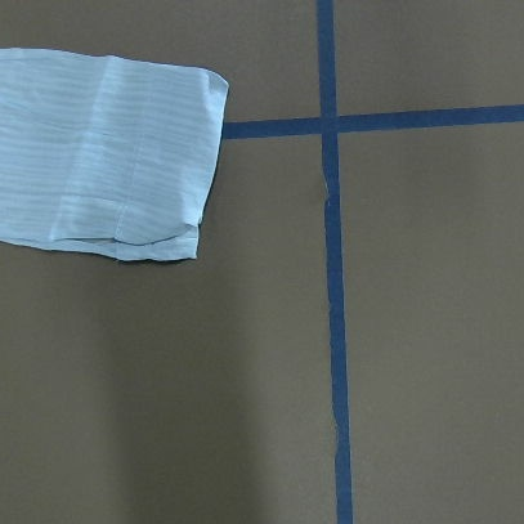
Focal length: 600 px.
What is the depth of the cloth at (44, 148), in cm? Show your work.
Physical span ~ 12.1 cm
Endpoints: (31, 246), (58, 52)
Apparent span = sqrt((58 - 31)**2 + (246 - 52)**2) = 196 px
Depth = focal length * physical span / apparent span = 600 * 12.1 / 196 = 37.0 cm
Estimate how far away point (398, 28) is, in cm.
35.8
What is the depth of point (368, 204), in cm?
36.6
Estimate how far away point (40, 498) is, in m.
0.385
